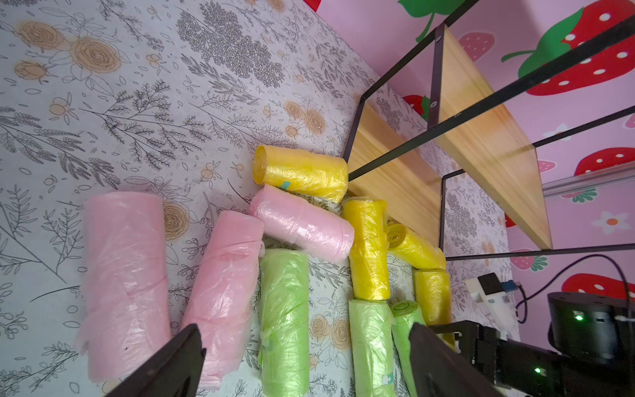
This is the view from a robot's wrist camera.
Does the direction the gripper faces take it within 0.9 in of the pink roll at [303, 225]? No.
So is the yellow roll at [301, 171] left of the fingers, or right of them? Left.
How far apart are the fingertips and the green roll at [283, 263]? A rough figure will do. 6 in.
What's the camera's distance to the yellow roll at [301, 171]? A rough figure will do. 11 in.
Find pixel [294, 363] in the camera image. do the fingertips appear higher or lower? Higher.
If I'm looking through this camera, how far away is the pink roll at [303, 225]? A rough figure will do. 11 in.
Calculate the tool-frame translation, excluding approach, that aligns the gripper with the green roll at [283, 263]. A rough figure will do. Left by 1 in; down by 3 in.
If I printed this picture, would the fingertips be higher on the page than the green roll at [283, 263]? No.
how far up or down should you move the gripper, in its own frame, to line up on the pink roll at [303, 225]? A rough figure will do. Down by 2 in.
